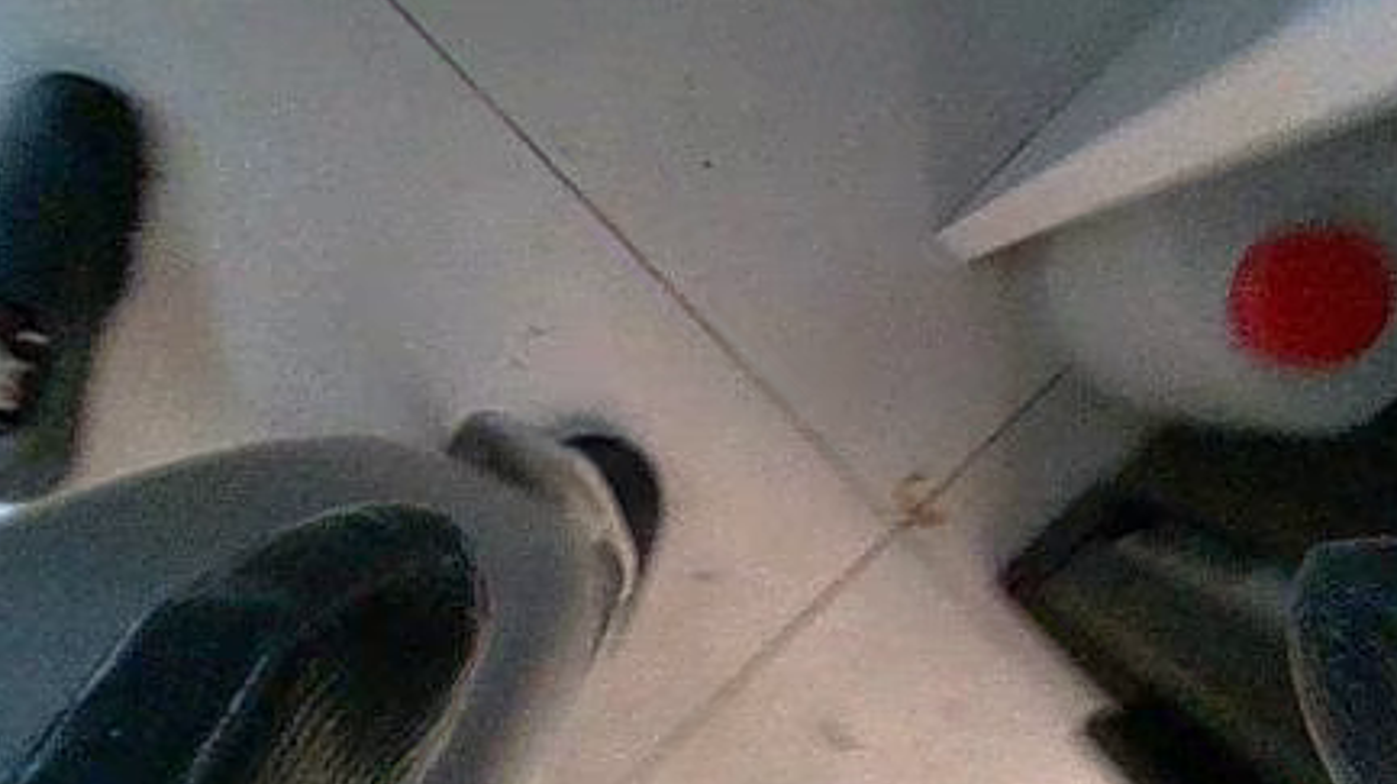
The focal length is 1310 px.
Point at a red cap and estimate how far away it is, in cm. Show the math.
Pixel: (1311, 288)
Endpoints: (1313, 224), (1313, 369)
Apparent size = 369 - 224 = 145 px
Real size ≈ 4.3 cm
Depth = focal length × real size / apparent size = 1310 × 4.3 / 145 = 38.8 cm
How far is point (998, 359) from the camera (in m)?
0.606
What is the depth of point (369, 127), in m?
0.592
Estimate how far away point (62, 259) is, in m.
0.570
